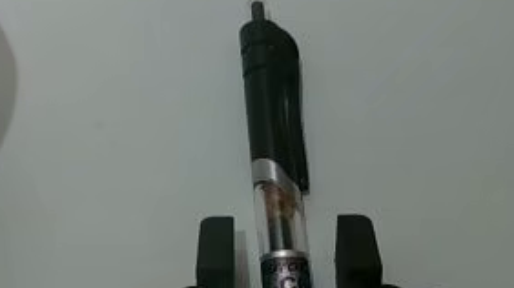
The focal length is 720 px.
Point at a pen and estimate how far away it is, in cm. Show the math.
Location: (274, 146)
Edge pixels: (256, 195), (305, 191)
Apparent size = √((305 − 256)² + (195 − 191)²) = 49 px
True size ≈ 1.3 cm
Depth = focal length × true size / apparent size = 720 × 1.3 / 49 = 19.1 cm
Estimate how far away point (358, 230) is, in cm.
17.1
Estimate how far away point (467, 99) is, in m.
0.205
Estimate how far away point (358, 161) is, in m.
0.195
